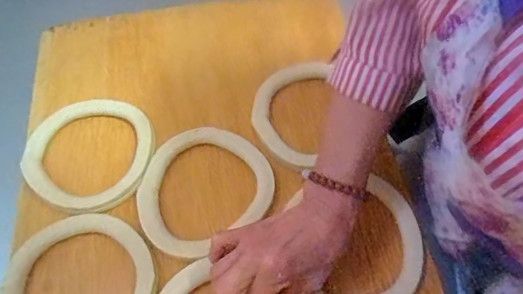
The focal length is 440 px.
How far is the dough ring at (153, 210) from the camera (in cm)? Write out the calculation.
Opposite edges: (136, 192), (274, 192)
True size ≈ 14.9 cm
Size in pixels = 274 − 136 = 138 px
Distance from the camera = focal length × true size / size in pixels = 440 × 14.9 / 138 = 47.5 cm
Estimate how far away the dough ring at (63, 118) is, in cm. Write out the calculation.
Opposite edges: (23, 153), (153, 153)
True size ≈ 15.0 cm
Size in pixels = 153 − 23 = 130 px
Distance from the camera = focal length × true size / size in pixels = 440 × 15.0 / 130 = 50.8 cm
